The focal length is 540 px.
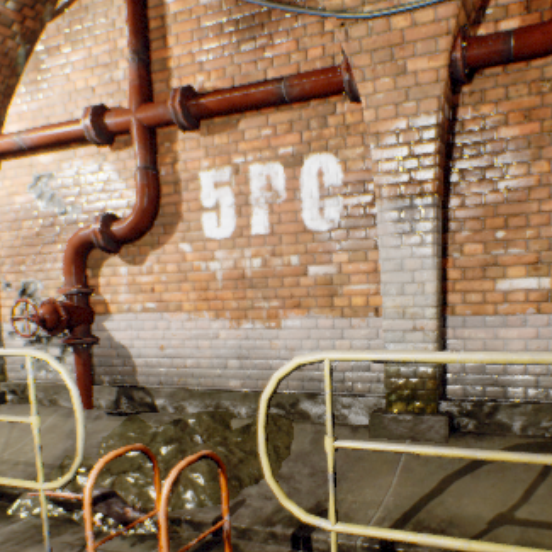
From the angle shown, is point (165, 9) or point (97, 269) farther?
point (97, 269)

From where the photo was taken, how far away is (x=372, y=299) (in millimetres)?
4459

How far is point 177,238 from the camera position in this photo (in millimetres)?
5399

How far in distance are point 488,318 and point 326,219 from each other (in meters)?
1.56

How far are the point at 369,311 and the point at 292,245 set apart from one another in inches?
35.4

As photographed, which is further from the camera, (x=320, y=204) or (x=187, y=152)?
(x=187, y=152)

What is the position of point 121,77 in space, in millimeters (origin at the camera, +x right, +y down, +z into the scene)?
(-1415, -1819, 5716)

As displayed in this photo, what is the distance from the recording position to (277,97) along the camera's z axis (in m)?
4.75

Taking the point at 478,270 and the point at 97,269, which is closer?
the point at 478,270

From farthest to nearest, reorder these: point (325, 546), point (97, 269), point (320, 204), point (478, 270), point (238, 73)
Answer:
1. point (97, 269)
2. point (238, 73)
3. point (320, 204)
4. point (478, 270)
5. point (325, 546)

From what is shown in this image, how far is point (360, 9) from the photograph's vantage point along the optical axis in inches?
161

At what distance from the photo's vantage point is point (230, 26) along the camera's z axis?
515 cm

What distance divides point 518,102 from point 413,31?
2.95 ft

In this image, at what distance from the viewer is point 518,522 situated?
2.95 m

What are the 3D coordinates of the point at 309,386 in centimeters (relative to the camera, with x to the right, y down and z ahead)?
(32, 99, 471)

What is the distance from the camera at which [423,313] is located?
4066 millimetres

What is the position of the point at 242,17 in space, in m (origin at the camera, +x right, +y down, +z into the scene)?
(-0.24, -2.14, 5.09)

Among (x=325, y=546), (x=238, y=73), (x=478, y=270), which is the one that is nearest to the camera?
(x=325, y=546)

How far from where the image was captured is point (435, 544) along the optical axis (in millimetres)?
1977

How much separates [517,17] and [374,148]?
1315 millimetres

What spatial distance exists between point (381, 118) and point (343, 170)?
56 centimetres

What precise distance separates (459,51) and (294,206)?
5.61ft

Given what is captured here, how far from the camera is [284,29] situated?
4.89 metres
